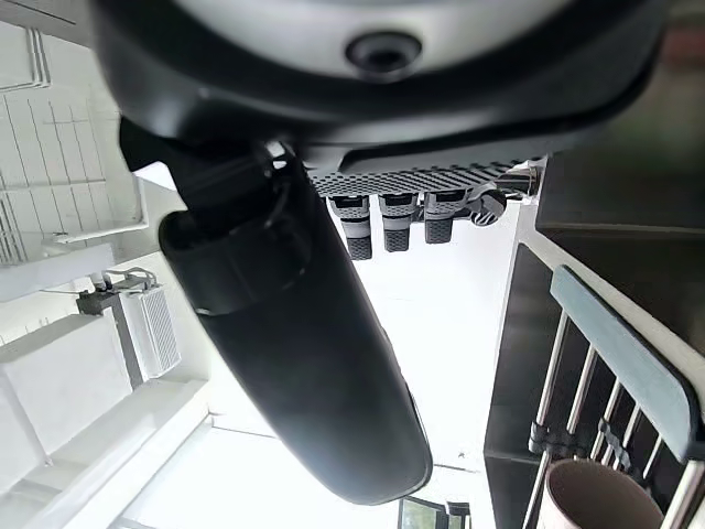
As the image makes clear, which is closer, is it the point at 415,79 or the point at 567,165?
the point at 415,79

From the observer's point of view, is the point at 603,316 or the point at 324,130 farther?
the point at 603,316

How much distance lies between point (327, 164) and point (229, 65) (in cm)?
2.4

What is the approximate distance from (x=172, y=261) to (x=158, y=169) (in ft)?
0.053

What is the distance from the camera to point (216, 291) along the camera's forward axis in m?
0.060

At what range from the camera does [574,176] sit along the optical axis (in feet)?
1.241

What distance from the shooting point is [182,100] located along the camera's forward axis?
0.048m

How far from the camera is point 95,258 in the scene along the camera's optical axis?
1.406 m

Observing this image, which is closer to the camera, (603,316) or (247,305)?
(247,305)

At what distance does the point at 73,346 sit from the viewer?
4.464 ft

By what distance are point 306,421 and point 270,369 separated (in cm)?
1.6

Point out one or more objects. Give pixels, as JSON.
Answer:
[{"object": "cup", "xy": [595, 497]}]

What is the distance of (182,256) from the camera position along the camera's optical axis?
5.8 cm

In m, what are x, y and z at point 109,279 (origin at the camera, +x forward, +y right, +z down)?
(1.505, -1.111, 0.014)

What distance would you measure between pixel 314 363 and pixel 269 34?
0.180 ft

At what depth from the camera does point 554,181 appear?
385 millimetres

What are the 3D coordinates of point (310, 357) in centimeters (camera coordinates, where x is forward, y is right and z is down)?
(6.7, -0.9, 1.6)

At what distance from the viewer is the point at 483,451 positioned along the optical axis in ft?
1.776
